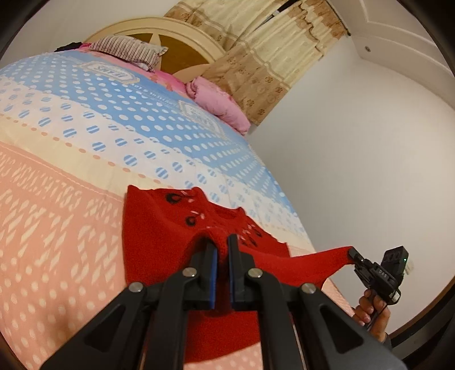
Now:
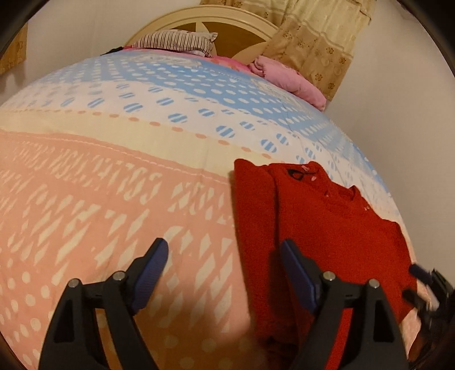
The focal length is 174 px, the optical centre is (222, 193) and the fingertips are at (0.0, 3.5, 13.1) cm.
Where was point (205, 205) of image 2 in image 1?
[105, 214]
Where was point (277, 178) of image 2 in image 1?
[156, 200]
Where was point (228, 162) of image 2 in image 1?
[125, 185]
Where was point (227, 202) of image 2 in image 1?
[119, 213]
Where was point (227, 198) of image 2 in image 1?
[120, 211]
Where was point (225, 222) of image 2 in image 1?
[116, 226]
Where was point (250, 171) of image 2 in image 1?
[135, 194]
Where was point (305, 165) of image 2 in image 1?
[185, 190]
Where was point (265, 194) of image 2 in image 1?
[140, 211]
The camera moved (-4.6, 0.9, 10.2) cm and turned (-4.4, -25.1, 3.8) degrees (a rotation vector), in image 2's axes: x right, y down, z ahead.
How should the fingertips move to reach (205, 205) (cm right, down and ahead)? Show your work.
In image 1: (105, 214)
Lens distortion: too large to triangulate
Depth by eye ≈ 15.5 cm
Right of the camera = (x - centre x) * depth / focal length = (205 - 222) * 15.5 / 174 = -1.5 cm
Down from the camera = (y - centre y) * depth / focal length = (205 - 193) * 15.5 / 174 = 1.1 cm
From the fingertips = (right, down, depth) - fingertips = (-1.5, 1.1, 15.5) - (0.0, 3.5, 13.1) = (-1.5, -2.4, 2.4) cm
Between the fingers? no
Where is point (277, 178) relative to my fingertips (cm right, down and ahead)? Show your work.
In image 1: (156, 200)
Lens distortion: too large to triangulate
Depth by eye ≈ 16.6 cm
Right of the camera ≈ 5.5 cm
Down from the camera ≈ -1.6 cm
From the fingertips = (right, down, depth) - fingertips = (5.5, -1.6, 16.6) - (0.0, 3.5, 13.1) = (5.5, -5.1, 3.5) cm
Between the fingers? no
